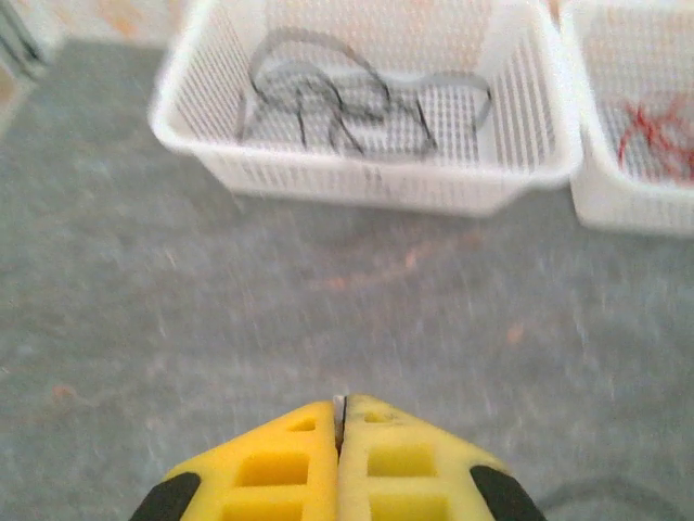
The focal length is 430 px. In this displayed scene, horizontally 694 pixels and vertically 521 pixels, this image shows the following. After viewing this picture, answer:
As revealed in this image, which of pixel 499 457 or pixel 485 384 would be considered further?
pixel 485 384

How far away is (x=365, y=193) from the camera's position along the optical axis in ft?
1.31

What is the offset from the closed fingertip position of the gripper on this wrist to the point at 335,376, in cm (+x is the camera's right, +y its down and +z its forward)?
(-0.6, 5.9, 25.7)

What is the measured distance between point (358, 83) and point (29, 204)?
0.38 m

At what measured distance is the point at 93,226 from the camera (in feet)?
1.35

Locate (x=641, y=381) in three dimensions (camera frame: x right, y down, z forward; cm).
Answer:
(25.3, 10.1, 35.6)

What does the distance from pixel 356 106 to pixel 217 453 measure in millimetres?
469

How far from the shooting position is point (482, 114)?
1.599 feet

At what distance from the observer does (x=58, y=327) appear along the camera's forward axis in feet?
1.19

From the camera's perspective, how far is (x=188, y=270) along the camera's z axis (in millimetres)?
391

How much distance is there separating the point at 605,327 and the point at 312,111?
368 millimetres

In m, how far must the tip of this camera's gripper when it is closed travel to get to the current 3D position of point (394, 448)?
0.02

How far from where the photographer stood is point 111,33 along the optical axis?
0.54 meters

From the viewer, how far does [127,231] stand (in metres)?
0.41

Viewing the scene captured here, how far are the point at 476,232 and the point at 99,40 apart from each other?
526 mm

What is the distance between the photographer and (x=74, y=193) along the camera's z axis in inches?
16.85

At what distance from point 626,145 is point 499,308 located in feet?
0.86

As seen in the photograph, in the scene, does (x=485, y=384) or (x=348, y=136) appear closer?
(x=485, y=384)

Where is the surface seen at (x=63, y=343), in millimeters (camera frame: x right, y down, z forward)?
(-234, 69, 356)

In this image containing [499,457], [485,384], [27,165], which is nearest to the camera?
[499,457]

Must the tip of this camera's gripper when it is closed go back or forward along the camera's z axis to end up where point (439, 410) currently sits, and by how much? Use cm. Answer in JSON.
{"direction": "forward", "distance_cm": 24.7}

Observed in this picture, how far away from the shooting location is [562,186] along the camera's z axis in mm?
452

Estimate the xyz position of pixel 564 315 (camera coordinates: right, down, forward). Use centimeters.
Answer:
(20.1, 4.8, 38.3)

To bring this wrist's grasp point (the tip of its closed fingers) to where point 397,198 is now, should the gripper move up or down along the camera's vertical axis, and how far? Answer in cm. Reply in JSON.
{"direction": "up", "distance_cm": 9.5}

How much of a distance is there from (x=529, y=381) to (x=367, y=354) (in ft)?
0.45

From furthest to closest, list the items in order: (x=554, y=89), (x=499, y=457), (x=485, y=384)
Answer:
1. (x=554, y=89)
2. (x=485, y=384)
3. (x=499, y=457)
